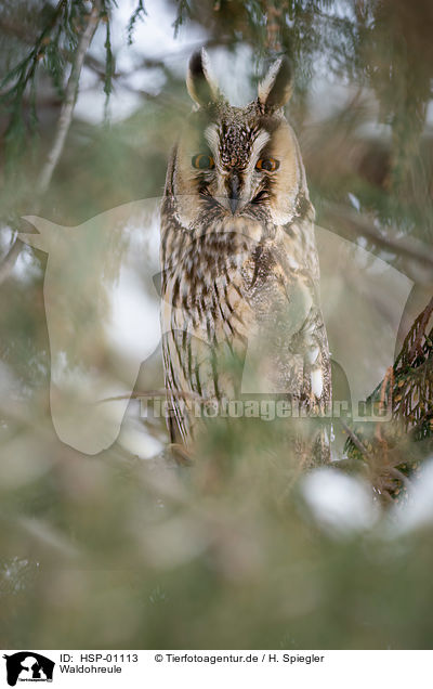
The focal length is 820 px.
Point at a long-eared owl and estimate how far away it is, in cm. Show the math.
Position in the image: (239, 258)
Edges: (204, 53), (243, 394)
Span in the image = sqrt((243 - 204)^2 + (394 - 53)^2) = 343 px
True span: about 23.0 cm
Distance = focal length * true span / span in the image = 820 * 23.0 / 343 = 55.0 cm
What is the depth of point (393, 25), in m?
0.548
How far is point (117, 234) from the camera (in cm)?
58.3
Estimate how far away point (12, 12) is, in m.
0.542
